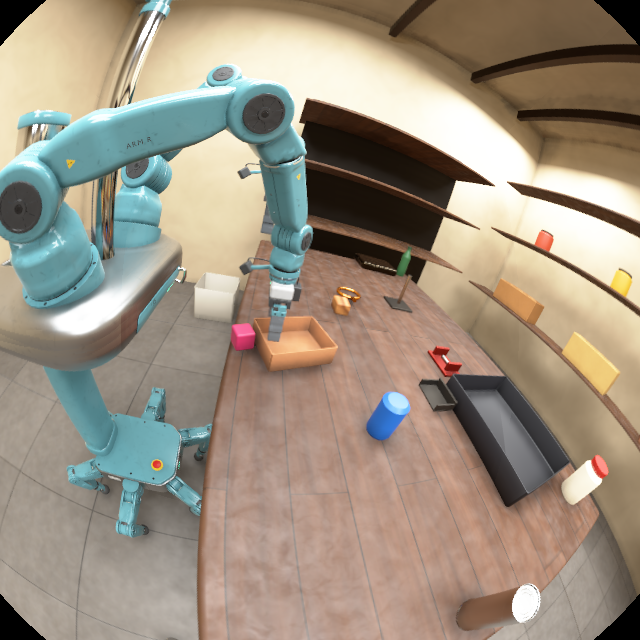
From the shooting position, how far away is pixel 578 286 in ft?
5.59

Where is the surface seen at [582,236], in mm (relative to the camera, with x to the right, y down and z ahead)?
(2913, -927, 1614)

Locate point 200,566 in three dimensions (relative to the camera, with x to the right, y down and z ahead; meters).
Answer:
(-0.158, 0.326, 0.194)

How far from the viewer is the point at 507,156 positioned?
6.744 ft

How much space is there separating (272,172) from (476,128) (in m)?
3.06

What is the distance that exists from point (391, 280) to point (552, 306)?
228.1 centimetres

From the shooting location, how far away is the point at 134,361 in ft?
4.40

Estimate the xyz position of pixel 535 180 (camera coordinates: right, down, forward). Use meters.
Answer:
(2.922, -1.892, 2.180)

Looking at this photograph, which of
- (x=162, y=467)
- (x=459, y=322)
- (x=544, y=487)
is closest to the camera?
(x=544, y=487)

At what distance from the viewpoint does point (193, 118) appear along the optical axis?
0.20 m

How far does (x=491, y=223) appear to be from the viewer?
8.280 feet

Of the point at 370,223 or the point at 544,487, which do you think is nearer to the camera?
the point at 544,487

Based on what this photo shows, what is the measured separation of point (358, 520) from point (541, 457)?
2.092ft

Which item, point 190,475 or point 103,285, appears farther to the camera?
point 190,475

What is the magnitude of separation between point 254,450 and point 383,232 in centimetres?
216.5

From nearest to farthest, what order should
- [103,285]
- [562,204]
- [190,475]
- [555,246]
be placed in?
1. [103,285]
2. [190,475]
3. [562,204]
4. [555,246]

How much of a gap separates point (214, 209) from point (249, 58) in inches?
61.71

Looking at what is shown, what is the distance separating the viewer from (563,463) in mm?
402

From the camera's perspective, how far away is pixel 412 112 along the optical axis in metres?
1.80

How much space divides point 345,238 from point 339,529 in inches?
84.33

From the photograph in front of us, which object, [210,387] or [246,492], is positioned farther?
[210,387]

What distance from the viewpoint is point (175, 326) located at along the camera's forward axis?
69.91 inches

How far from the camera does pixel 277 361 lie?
1.850 ft
